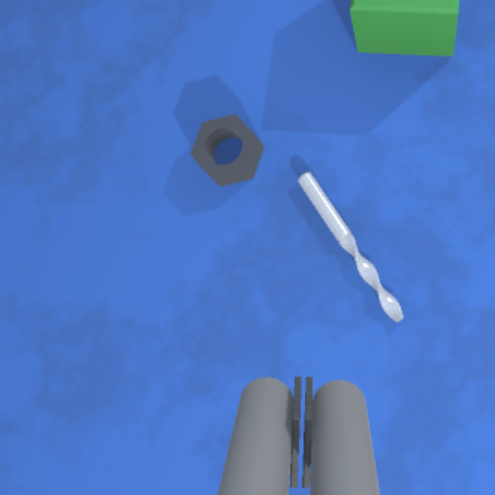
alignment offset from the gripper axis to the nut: Left by 4 cm, then up by 4 cm.
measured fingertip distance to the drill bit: 14 cm.
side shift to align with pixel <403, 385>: Right by 4 cm.
